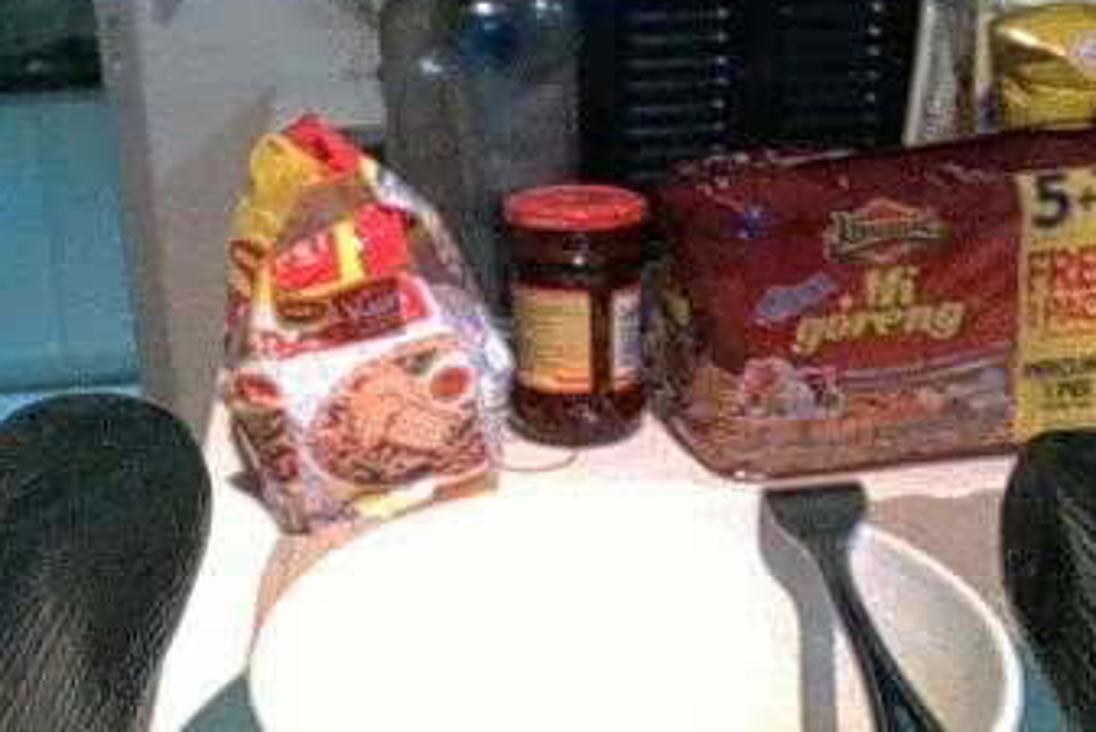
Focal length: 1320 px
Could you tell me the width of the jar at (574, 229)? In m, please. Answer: Approx. 0.055 m.
